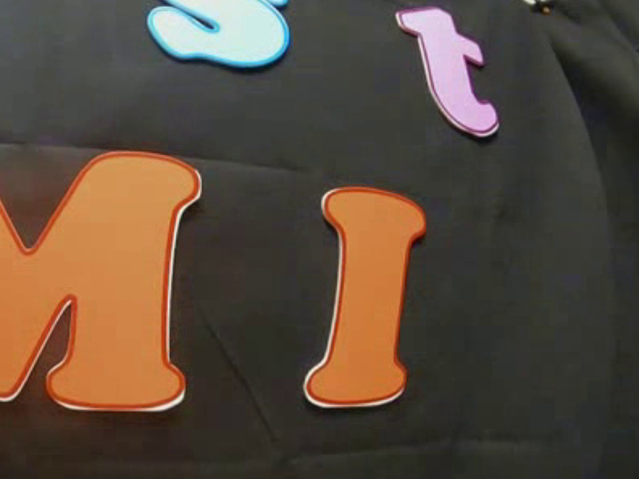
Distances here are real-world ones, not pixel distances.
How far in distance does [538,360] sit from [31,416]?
77.3cm

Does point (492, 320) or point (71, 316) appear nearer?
point (71, 316)

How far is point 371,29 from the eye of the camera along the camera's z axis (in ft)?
2.53

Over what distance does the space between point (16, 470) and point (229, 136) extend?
0.50 meters

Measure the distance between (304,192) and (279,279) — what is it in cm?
12.5

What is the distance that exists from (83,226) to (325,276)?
0.949 ft

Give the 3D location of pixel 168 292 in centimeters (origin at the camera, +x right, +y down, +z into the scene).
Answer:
(-16.0, 6.4, 53.0)

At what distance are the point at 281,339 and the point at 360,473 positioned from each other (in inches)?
9.60

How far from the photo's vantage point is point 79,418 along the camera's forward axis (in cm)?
47.3

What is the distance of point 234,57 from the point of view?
25.27 inches

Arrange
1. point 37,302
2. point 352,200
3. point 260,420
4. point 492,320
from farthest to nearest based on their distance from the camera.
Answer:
1. point 492,320
2. point 352,200
3. point 260,420
4. point 37,302

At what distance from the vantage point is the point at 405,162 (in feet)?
2.39

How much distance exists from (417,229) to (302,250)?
182 mm

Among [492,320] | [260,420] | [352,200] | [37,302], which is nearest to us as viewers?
[37,302]

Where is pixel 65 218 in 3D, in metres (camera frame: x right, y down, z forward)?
(-0.257, -0.031, 0.490)

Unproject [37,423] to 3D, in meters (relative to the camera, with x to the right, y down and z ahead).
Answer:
(-0.289, 0.219, 0.452)

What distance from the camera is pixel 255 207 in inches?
23.64

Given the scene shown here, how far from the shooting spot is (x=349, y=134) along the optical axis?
69.0 cm

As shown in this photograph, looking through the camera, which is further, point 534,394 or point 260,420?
point 534,394

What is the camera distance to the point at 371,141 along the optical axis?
0.71 meters

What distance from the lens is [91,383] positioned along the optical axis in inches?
18.85

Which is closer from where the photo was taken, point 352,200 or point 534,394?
point 352,200

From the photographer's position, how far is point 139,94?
1.864 ft
